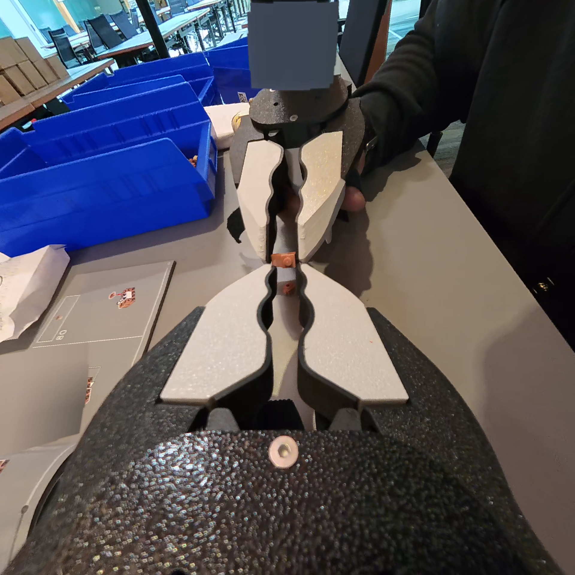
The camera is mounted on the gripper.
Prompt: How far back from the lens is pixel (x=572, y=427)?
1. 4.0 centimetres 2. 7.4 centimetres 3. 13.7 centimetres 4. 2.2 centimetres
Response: 3.

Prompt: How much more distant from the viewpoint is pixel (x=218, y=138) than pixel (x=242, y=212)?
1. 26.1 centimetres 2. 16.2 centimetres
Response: 1.

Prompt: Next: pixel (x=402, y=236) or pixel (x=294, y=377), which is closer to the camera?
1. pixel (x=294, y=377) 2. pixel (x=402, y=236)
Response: 1.

